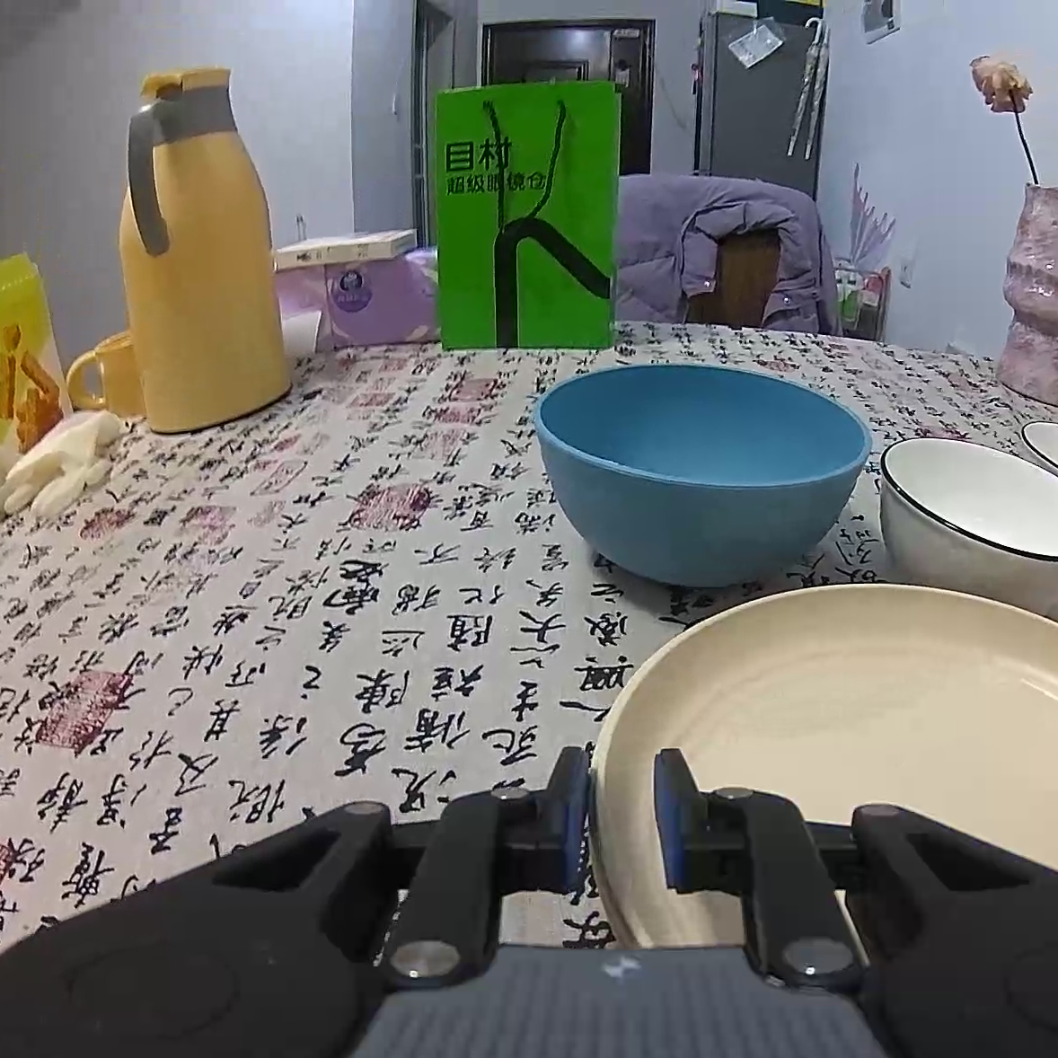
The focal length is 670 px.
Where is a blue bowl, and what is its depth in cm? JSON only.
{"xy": [700, 486], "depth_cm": 23.3}
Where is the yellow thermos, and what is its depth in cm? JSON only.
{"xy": [197, 261], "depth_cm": 40.4}
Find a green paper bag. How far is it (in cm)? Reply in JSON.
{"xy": [529, 216], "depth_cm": 56.3}
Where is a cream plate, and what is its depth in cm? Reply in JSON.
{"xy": [897, 719], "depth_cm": 21.3}
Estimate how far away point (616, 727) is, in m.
0.170
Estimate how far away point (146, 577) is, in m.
0.304
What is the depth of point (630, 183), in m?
1.153
